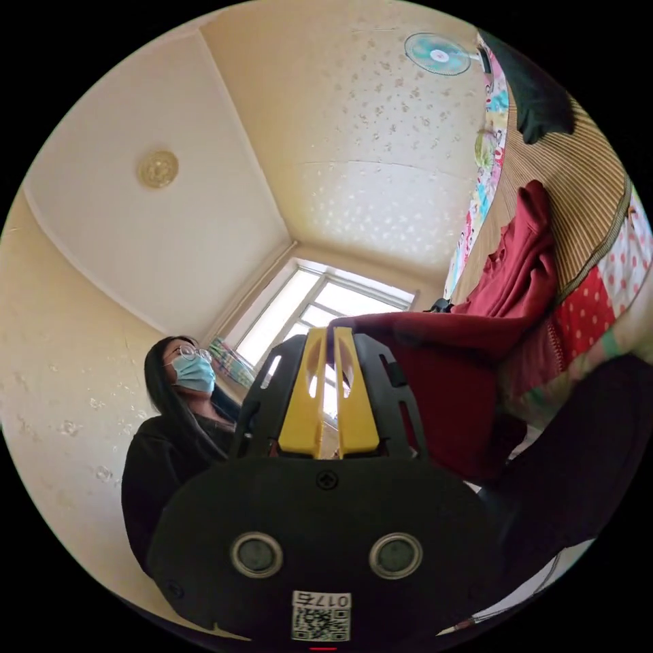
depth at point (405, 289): 2.35 m
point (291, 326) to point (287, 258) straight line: 1.24 m
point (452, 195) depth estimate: 1.21 m
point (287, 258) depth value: 3.17 m
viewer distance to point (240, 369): 2.43 m
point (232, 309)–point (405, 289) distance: 2.78 m
